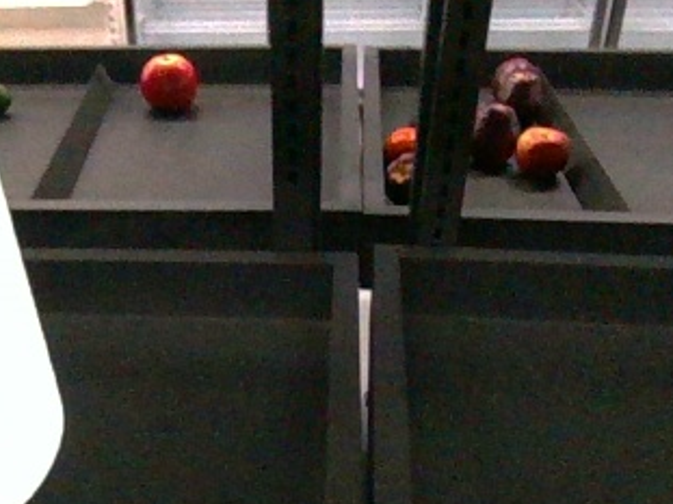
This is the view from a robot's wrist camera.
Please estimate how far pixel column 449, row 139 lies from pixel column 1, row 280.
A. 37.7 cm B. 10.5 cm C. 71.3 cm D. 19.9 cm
C. 71.3 cm
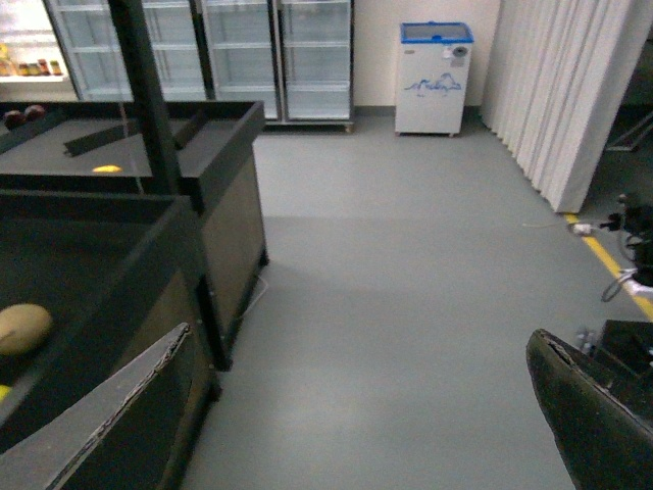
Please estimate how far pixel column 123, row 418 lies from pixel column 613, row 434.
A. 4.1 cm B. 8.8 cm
B. 8.8 cm
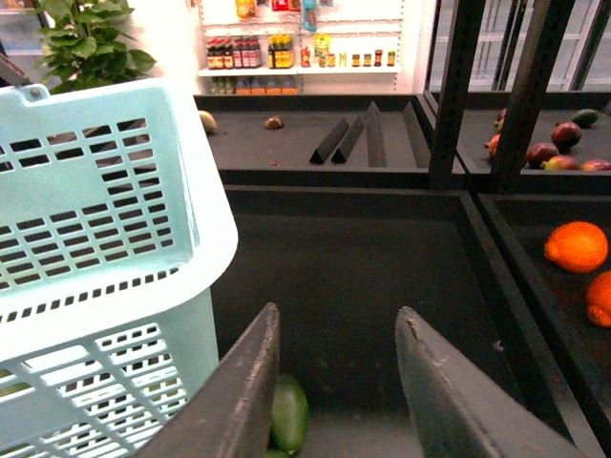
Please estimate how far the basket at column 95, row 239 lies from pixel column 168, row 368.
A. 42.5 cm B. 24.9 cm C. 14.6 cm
B. 24.9 cm
